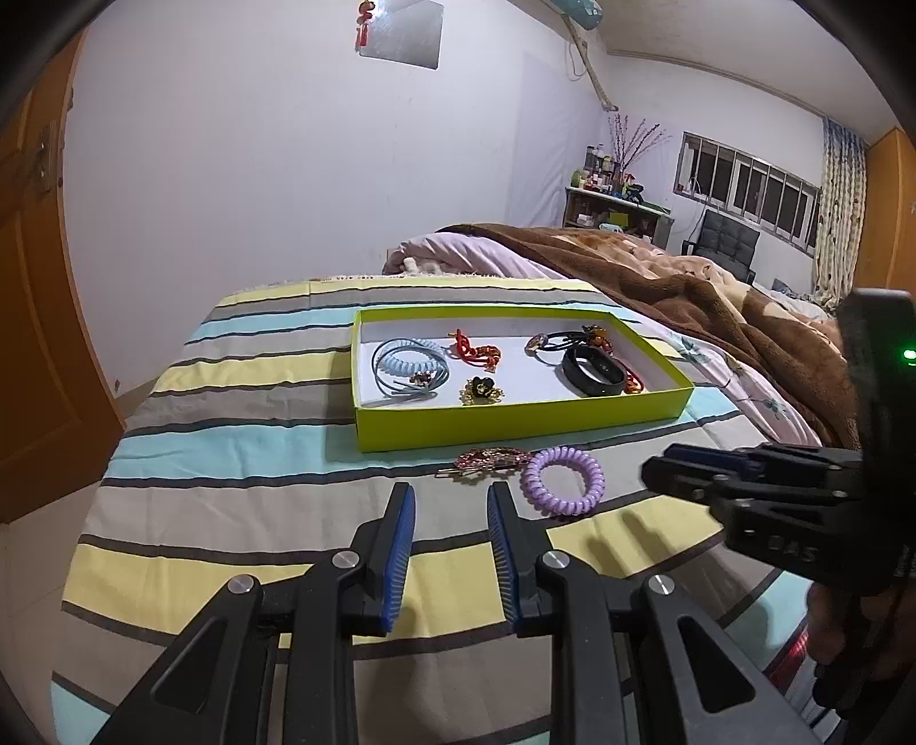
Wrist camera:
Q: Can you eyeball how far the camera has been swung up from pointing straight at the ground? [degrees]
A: 57
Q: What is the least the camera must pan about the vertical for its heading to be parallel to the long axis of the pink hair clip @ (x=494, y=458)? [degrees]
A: 78
